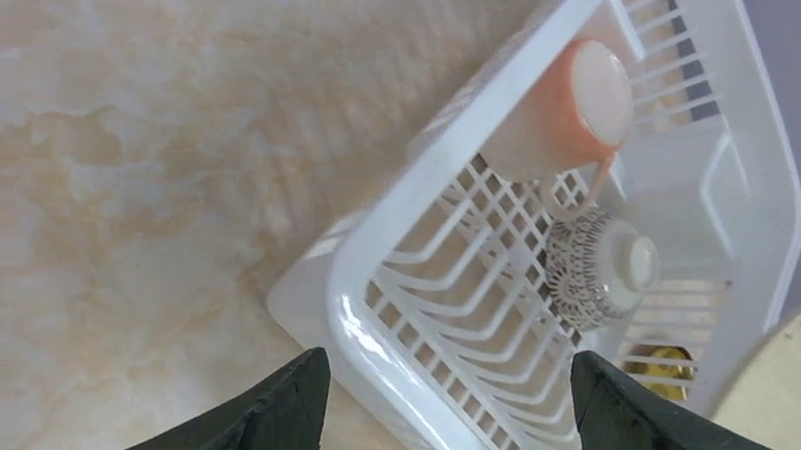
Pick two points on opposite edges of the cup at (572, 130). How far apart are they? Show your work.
Physical size ≈ 10.1 cm
Edge pixels: (532, 181), (623, 67)
Apparent size = √((623 - 532)² + (181 - 67)²) = 146 px
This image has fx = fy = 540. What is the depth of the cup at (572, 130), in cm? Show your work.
Distance = focal length · physical size / apparent size = 540 · 10.1 / 146 = 37.4 cm
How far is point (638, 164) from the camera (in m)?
0.517
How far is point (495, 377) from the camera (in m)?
0.420
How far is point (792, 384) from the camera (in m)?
0.222
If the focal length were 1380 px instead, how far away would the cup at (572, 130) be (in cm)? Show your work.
Distance = focal length · physical size / apparent size = 1380 · 10.1 / 146 = 95.5 cm
